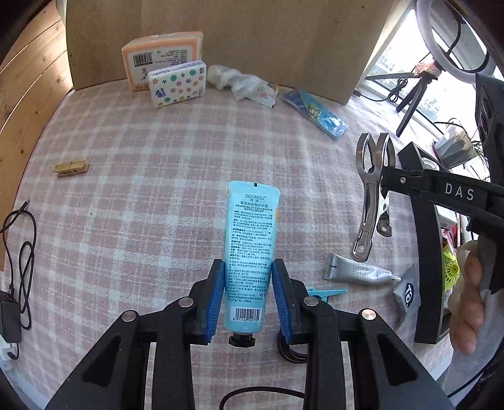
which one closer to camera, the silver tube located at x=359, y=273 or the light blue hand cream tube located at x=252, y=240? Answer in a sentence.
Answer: The light blue hand cream tube is closer to the camera.
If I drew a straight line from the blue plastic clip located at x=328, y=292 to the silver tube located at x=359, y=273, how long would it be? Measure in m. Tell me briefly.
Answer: Approximately 0.050 m.
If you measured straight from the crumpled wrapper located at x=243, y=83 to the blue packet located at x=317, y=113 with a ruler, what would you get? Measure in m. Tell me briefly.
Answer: Around 0.119 m, point to point.
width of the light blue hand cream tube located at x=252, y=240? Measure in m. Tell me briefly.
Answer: About 0.029 m.
